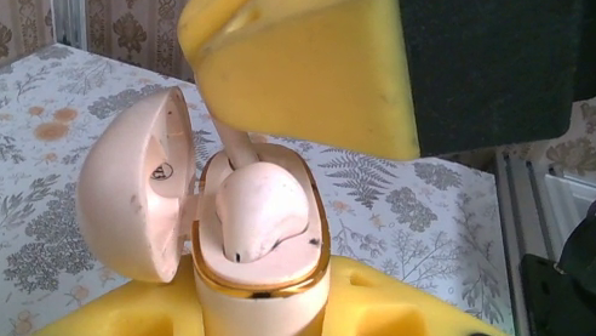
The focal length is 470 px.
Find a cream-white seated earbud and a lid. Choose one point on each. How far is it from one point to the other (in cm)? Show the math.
Cream-white seated earbud: pixel (262, 206), depth: about 7.0 cm
Lid: pixel (137, 176), depth: about 6.5 cm
Difference across the image: about 1.8 cm
Depth difference = 7.0 - 6.5 = 0.5 cm
Distance = sqrt(difference across the image^2 + depth difference^2) = sqrt(1.8^2 + 0.5^2) = 1.9 cm
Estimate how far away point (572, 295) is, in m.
0.377
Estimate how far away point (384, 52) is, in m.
0.066
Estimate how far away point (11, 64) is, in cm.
70.8
